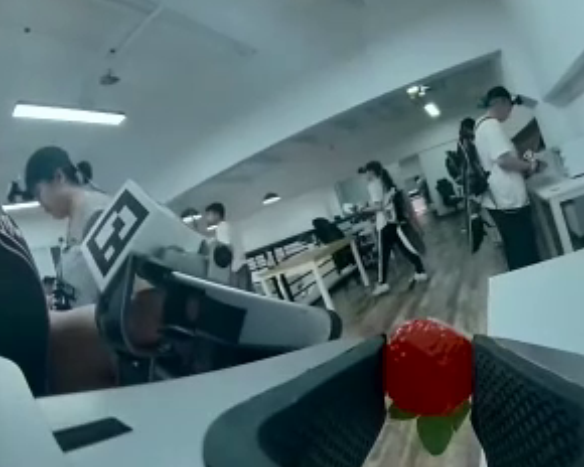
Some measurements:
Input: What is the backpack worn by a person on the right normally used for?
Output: It is used for carrying belongings on the back.
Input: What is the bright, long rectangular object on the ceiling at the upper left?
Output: It is a ceiling light.
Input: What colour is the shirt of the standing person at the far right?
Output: White
Input: Tell me how far into the scene the spot at (504, 317) sits, measured from the camera. Report lengths in m. Tell me briefly.
Output: Roughly 0.48 metres from the viewpoint.
Input: Tell me the distance between the strawberry seen at (427, 369) and the spot at (288, 39). Report lengths in m. Tell me briefly.
Output: About 3.91 metres, straight-line.
Input: So which is further, the strawberry seen at (427, 369) or the spot at (248, 238)? Tell me briefly.
Output: Farther: the spot at (248, 238)
Input: How far does the spot at (311, 186) lie from the point of view of this shot? Report lengths in m. Tell me briefly.
Output: Roughly 4.85 metres from the viewpoint.
